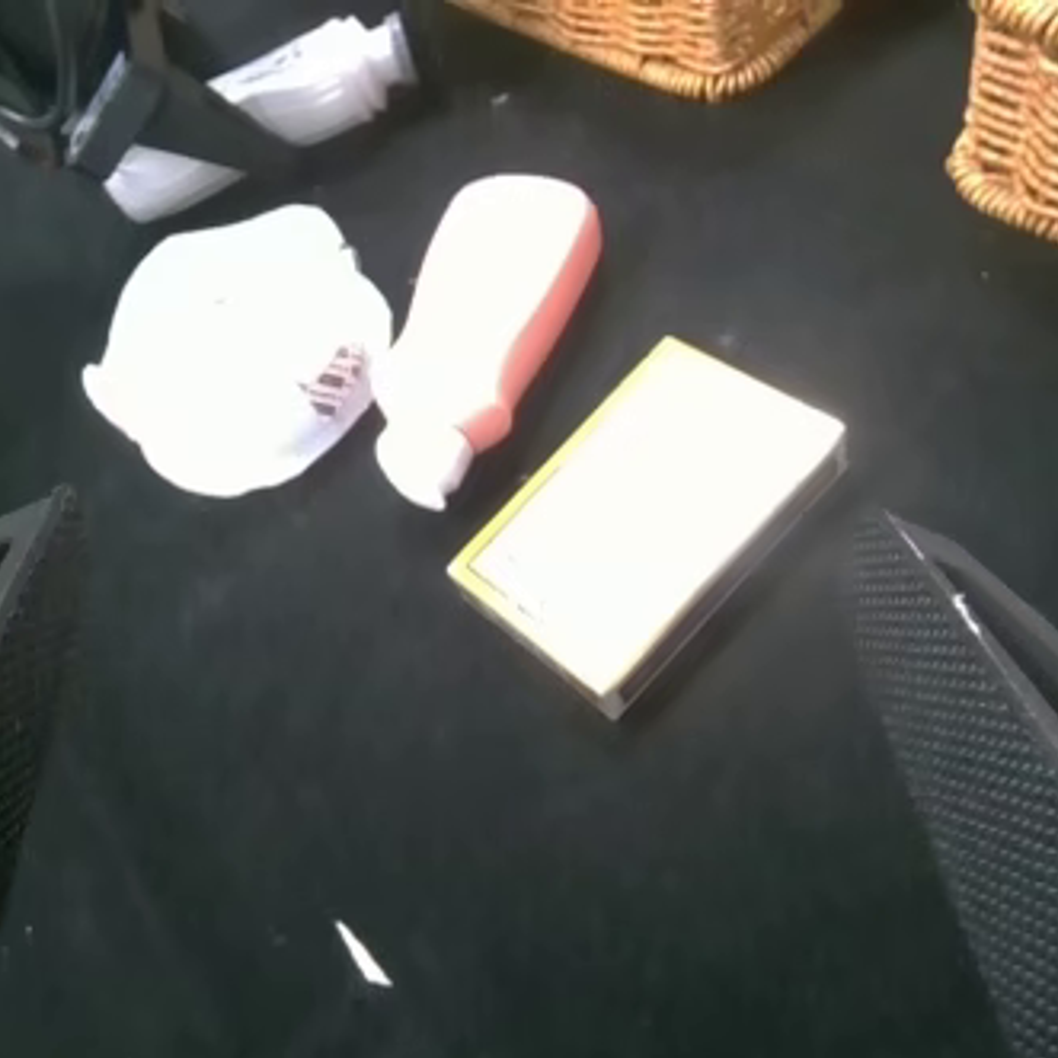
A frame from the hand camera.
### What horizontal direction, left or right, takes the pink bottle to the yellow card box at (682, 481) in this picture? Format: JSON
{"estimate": "right"}

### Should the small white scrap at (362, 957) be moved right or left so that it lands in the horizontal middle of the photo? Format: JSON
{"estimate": "right"}

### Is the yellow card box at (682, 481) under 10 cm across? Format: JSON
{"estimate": true}

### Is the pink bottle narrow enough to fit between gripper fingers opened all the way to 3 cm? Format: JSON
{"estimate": false}

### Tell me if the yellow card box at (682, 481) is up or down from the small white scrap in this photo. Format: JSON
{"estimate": "up"}

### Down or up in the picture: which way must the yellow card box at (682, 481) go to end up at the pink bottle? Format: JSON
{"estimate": "up"}

